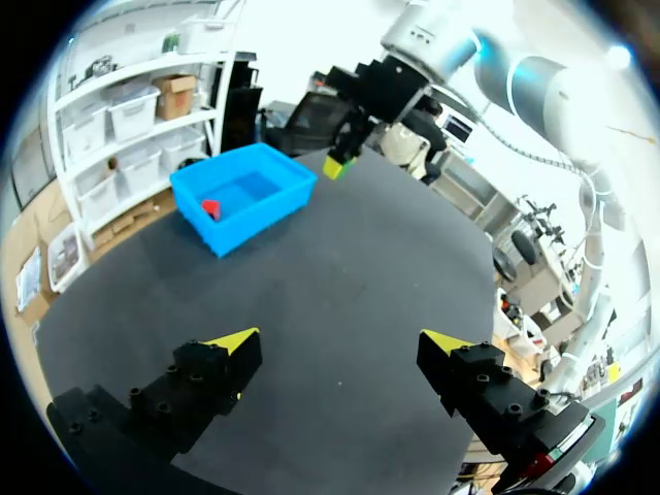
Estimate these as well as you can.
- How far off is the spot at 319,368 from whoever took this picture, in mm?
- 248 mm.
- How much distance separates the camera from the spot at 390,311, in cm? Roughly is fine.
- 35 cm or so.
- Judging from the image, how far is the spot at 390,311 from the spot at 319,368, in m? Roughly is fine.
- About 0.15 m.
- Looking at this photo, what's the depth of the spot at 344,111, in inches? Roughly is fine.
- The camera is 47 in from the spot at 344,111.
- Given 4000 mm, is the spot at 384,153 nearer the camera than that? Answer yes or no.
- Yes.
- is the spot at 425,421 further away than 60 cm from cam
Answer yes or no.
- No.
